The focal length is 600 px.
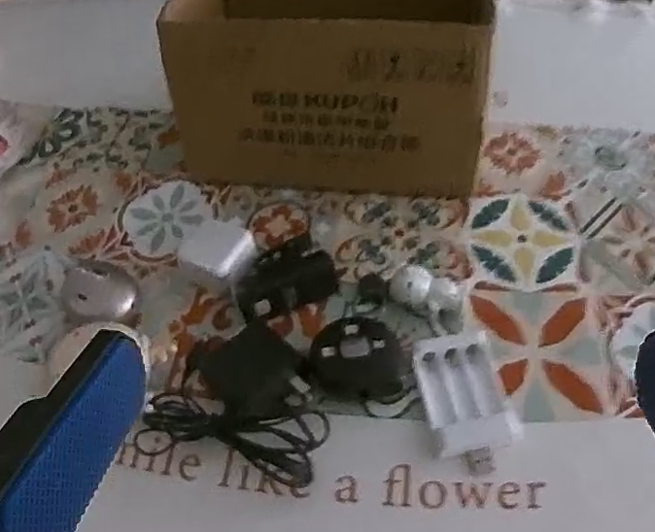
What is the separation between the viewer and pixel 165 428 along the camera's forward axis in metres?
0.343

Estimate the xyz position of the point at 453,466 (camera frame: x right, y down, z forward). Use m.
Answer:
(0.069, 0.118, 0.328)

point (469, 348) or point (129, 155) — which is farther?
point (129, 155)

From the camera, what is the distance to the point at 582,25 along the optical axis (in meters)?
0.635

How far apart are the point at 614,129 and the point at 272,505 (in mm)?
438

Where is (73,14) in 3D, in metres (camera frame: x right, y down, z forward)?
(-0.374, -0.342, 0.748)

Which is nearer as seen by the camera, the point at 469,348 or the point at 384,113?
the point at 469,348

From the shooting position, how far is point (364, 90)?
0.390 metres

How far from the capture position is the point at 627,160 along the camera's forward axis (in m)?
0.476

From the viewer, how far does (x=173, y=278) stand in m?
0.432

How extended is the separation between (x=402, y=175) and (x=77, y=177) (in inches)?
11.64

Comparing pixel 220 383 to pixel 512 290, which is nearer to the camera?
pixel 220 383

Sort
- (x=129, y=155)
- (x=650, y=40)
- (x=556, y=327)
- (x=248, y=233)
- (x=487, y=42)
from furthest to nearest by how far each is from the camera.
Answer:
(x=650, y=40) > (x=129, y=155) > (x=248, y=233) > (x=556, y=327) > (x=487, y=42)

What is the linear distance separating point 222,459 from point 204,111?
0.249 m

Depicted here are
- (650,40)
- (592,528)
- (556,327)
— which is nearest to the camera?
(592,528)

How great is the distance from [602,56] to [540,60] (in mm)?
77

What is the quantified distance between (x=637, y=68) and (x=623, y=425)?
16.94 inches

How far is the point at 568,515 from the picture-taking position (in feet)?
0.979

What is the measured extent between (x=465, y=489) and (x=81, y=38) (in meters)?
0.686

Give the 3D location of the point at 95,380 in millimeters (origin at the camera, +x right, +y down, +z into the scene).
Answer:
(-40, 21, 99)

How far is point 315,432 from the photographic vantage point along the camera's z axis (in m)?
0.349

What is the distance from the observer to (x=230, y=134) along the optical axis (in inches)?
17.49

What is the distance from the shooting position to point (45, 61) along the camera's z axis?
2.175 ft
